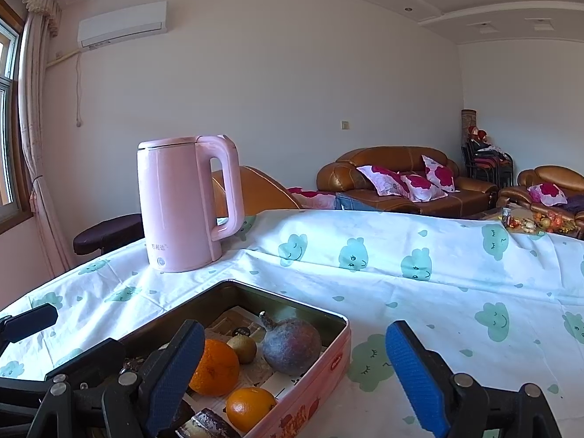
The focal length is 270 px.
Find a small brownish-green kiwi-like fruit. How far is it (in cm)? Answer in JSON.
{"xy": [243, 348], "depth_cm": 21.6}
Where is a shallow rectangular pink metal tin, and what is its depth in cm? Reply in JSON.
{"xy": [291, 418], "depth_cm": 14.3}
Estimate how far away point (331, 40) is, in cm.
218.9
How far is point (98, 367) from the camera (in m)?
0.105
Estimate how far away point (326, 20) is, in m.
2.087
